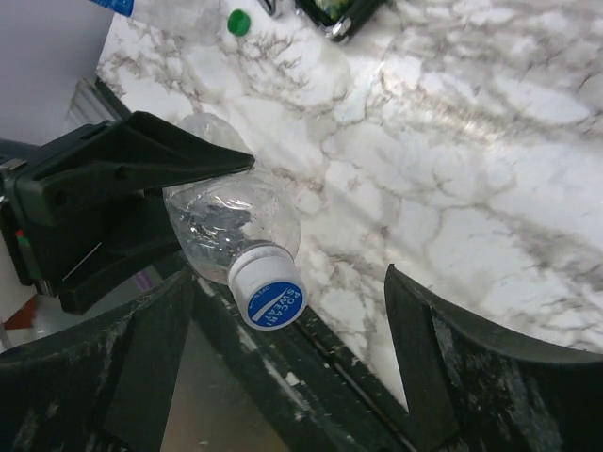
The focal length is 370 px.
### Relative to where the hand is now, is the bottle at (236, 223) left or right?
left

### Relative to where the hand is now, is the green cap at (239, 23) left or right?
left

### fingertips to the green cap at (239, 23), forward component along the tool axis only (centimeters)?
41.4 cm

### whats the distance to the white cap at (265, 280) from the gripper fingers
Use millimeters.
10 mm

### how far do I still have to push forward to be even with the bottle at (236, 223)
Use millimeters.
34 mm

